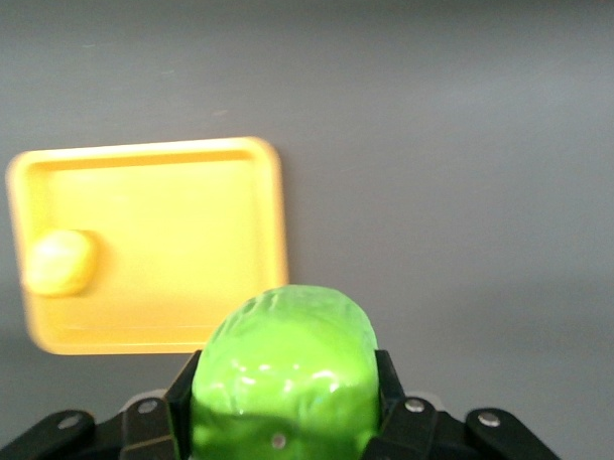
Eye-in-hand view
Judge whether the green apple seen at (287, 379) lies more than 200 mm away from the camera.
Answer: Nope
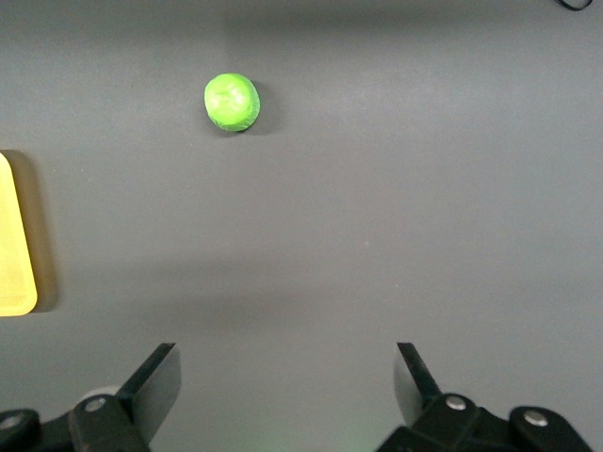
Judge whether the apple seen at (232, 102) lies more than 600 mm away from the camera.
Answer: Nope
